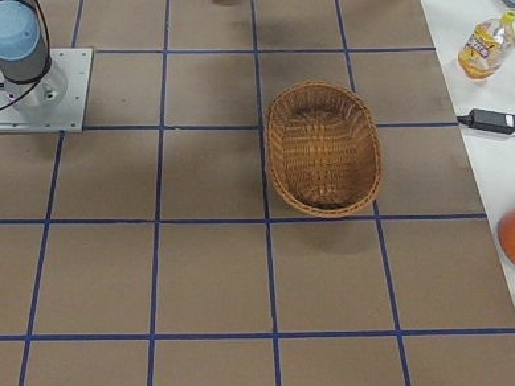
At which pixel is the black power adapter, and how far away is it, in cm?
(489, 120), 125.2 cm
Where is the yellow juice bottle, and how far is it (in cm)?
(489, 44), 125.7 cm
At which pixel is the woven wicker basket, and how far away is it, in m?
(325, 139), 1.139 m
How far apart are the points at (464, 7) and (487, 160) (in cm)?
53.2
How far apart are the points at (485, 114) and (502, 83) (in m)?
0.15
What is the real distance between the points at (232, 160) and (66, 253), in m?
0.42
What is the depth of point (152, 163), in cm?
113.1
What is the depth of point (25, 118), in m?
1.18
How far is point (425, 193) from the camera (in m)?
1.09
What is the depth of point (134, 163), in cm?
113.4
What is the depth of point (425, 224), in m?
1.05
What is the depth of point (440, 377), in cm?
90.4
